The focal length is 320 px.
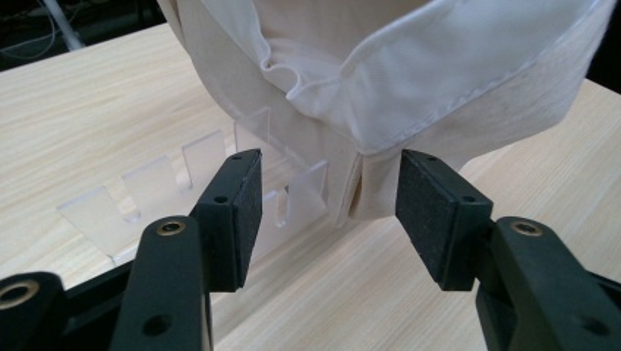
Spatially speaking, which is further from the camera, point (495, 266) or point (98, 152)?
point (98, 152)

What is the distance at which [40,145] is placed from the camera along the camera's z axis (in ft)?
0.923

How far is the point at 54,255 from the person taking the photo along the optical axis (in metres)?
0.223

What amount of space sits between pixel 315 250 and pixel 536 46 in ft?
0.587

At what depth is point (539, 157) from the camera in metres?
0.304

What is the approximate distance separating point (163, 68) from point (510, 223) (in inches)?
14.91

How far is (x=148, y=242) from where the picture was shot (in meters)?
0.067

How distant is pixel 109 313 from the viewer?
64 millimetres

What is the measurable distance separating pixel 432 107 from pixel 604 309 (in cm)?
8.7

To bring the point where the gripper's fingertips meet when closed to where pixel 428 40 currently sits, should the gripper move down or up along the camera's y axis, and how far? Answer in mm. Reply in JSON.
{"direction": "up", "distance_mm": 42}

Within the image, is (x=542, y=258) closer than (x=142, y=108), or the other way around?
(x=542, y=258)

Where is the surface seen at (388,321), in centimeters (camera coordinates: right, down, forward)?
(5.2, 9.6, 20.9)

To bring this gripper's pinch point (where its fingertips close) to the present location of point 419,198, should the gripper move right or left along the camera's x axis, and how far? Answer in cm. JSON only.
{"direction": "right", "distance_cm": 2.3}

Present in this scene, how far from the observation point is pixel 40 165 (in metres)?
0.268

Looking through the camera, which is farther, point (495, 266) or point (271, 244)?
point (271, 244)

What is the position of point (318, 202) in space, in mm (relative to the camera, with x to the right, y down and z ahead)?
(6, 19, 229)

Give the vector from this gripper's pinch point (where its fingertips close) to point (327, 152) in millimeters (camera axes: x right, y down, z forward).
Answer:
(0, -16, 86)

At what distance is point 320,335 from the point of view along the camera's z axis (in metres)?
0.202

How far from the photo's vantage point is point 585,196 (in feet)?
0.914

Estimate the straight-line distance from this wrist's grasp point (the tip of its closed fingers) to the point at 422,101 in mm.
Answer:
47

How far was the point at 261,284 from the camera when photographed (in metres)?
0.219

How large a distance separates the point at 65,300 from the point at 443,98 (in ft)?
0.417

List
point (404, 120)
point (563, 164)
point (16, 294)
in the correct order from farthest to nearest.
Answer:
point (563, 164)
point (404, 120)
point (16, 294)

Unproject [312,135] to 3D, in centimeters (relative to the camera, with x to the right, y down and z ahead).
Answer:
(0.1, -2.6, 20.5)

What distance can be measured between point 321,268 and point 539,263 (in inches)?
6.99

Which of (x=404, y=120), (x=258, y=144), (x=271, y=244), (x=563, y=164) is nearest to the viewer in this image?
(x=404, y=120)

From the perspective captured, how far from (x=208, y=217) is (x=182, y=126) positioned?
25.3 cm
